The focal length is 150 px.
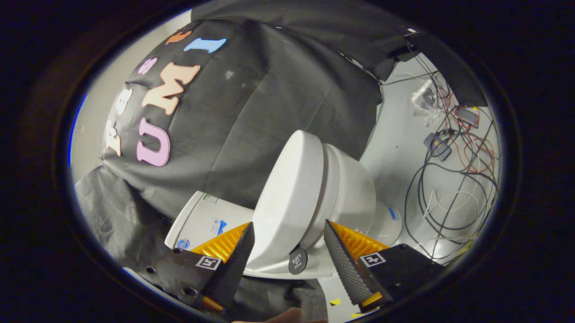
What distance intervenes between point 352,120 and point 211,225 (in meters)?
0.835

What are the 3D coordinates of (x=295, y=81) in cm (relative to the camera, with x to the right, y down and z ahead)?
(2.1, -51.9, 64.8)

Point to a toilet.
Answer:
(341, 189)

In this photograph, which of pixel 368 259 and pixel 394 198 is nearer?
pixel 368 259

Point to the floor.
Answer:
(395, 129)

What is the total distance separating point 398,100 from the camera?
526 millimetres

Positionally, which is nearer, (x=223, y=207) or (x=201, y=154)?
(x=223, y=207)

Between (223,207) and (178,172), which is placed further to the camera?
(178,172)

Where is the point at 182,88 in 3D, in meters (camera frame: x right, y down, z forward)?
(-0.597, -0.496, 0.517)

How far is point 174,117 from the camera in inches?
22.56

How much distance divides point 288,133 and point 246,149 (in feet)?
0.743

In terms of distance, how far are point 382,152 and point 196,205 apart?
2.673ft

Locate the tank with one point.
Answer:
[202,220]

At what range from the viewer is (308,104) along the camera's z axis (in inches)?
26.77

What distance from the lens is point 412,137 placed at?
419 millimetres

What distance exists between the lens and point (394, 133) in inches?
20.78

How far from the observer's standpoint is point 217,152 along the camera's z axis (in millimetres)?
696

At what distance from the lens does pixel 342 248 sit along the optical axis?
0.089 m

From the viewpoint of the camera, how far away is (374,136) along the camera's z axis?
65.7 centimetres

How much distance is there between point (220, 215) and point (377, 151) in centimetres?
74.0
